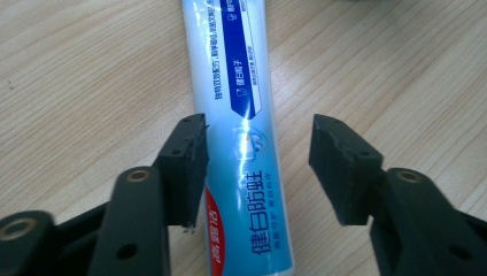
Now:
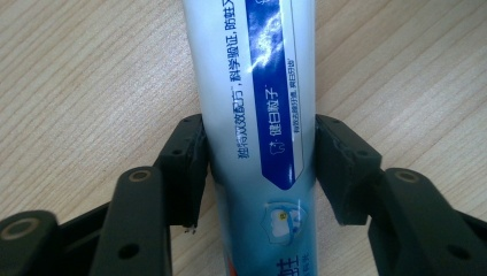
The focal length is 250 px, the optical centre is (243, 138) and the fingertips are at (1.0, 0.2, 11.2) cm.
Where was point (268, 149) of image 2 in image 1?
[236, 93]
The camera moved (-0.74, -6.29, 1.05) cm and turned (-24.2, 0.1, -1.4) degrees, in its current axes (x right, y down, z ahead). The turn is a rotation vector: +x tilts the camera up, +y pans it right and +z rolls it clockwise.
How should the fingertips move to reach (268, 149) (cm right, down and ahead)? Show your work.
Same point in image 1: (236, 93)
Lens distortion: small
Corrected for the turn = (236, 93) rotated by (24.2, -0.1, 1.4) degrees = (237, -33)
Parallax in y = -33 - 149 = -182 px
Pixels from centre = -33 - 138 = -171 px
Depth = (focal length · move down - pixels from centre · move ahead) / parallax = (250 · (-6.29) - (-171) · 1.05) / (-182) = (-1572.5 - (-179.55)) / (-182) = -1392.95 / (-182) = 7.7 cm
Right of the camera = (x - centre x) · depth / focal length = (268 - 243) · 7.7 / 250 = 0.8 cm
Down from the camera = (y - centre y) · depth / focal length = (149 - 138) · 7.7 / 250 = 0.3 cm
From the fingertips = (right, down, depth) - fingertips = (0.8, 0.3, 7.7) - (1.0, 0.2, 11.2) = (-0.2, 0.1, -3.5) cm
Between the fingers? maybe
